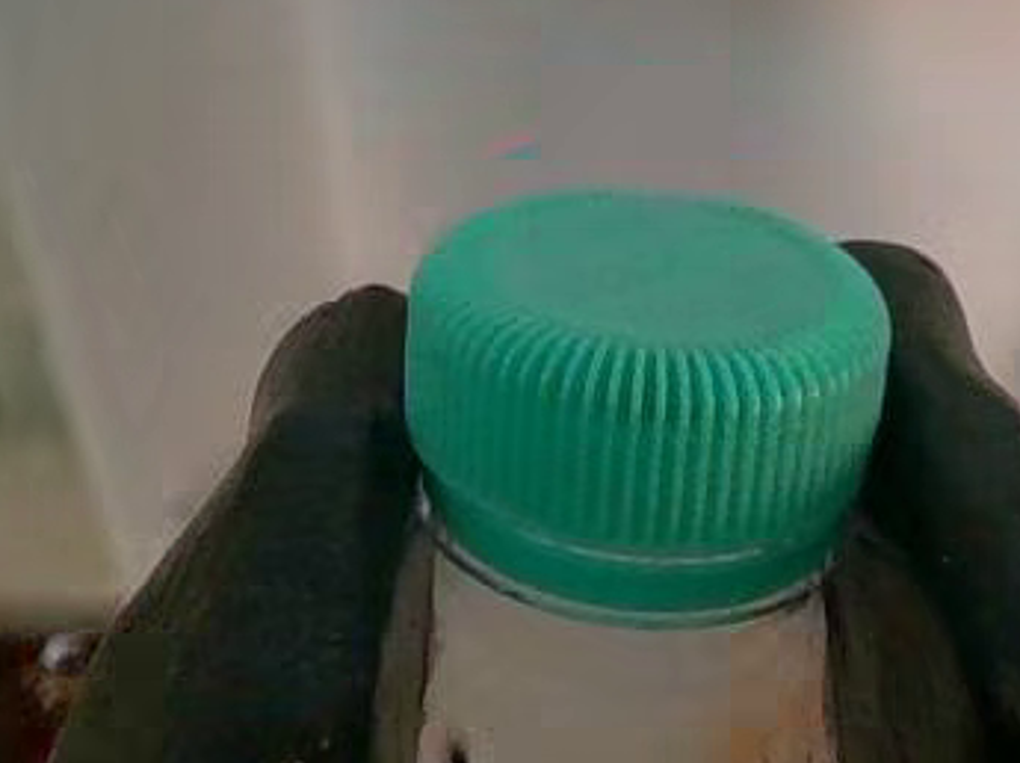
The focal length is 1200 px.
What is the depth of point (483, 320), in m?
0.071
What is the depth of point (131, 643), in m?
0.061
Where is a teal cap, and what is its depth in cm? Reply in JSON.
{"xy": [646, 394], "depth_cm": 6.6}
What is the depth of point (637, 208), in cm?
9.1
